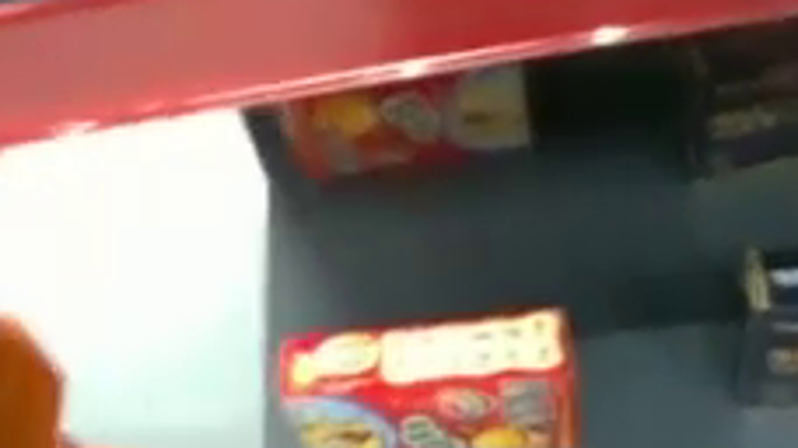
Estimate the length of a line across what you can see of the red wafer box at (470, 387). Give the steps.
Real size ≈ 15.8 cm
Opposite edges: (285, 403), (575, 379)
Size in the image = √((575 - 285)² + (403 - 379)²) = 291 px
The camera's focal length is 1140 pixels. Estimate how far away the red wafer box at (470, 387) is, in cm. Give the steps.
Depth = focal length · real size / size in the image = 1140 · 15.8 / 291 = 61.9 cm
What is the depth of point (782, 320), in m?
0.56
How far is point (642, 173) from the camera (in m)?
0.73
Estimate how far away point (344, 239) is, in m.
0.75
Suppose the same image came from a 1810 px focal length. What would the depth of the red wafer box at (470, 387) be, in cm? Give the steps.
Depth = focal length · real size / size in the image = 1810 · 15.8 / 291 = 98.3 cm
